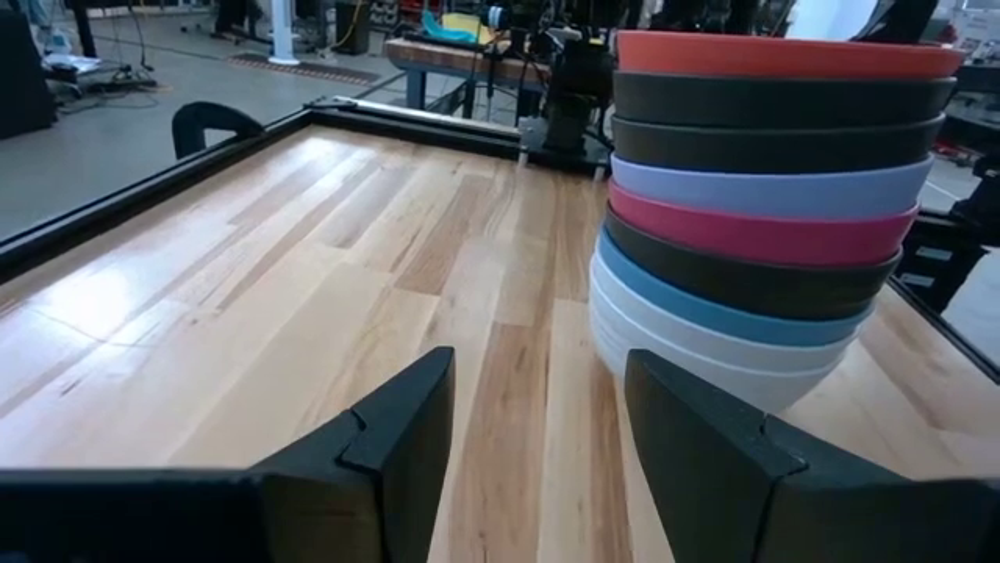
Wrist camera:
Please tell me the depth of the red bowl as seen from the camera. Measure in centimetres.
18

